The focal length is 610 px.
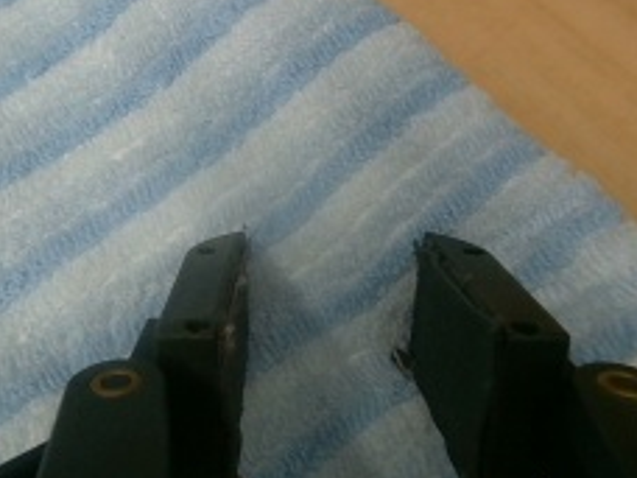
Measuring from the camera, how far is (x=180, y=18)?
0.457 ft

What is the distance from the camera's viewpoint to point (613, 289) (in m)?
0.123

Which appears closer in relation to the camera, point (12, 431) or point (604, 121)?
point (12, 431)

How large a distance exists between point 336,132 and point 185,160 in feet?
0.107

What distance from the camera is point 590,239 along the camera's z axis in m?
0.126

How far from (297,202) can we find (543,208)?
5.0cm

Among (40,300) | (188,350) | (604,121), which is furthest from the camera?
(604,121)

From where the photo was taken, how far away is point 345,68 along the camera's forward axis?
0.446 feet

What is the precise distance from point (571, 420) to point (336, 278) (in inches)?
1.82

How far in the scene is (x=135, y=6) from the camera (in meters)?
0.140

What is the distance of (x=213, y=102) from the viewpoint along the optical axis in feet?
0.437

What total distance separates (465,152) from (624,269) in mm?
39

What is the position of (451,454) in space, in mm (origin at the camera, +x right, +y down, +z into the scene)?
(18, 29, 83)

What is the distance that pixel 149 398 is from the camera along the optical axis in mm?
66

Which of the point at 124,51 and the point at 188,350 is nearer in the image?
the point at 188,350

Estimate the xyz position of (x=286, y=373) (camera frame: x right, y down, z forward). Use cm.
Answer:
(-0.6, 2.3, 10.4)

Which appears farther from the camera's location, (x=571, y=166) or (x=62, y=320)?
(x=571, y=166)

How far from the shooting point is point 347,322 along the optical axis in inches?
3.95

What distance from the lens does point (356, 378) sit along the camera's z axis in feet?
0.314

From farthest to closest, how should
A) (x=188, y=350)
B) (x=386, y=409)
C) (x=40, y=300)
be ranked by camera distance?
(x=40, y=300), (x=386, y=409), (x=188, y=350)

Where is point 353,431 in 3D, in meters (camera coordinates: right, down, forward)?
(0.005, 0.029, 0.092)

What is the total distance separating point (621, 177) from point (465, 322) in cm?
7.2

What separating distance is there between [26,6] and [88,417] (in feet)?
0.383
